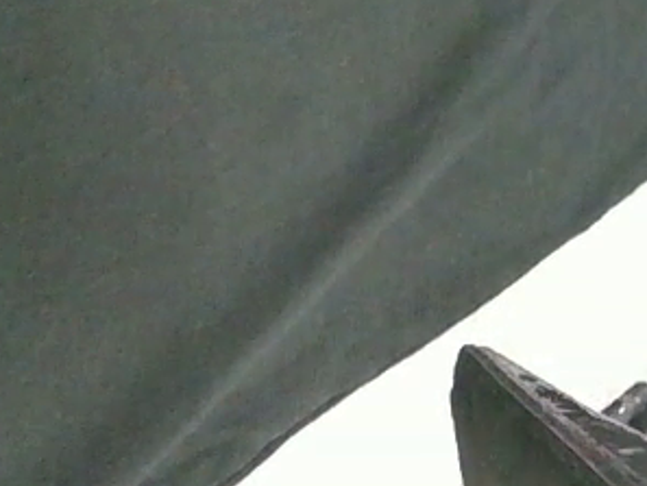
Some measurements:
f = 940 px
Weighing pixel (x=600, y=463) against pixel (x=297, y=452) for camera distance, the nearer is pixel (x=600, y=463).
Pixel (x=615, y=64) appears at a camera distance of three hundred seventy-four millimetres.
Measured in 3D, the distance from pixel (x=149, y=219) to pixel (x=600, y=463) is one hundred nineteen millimetres.
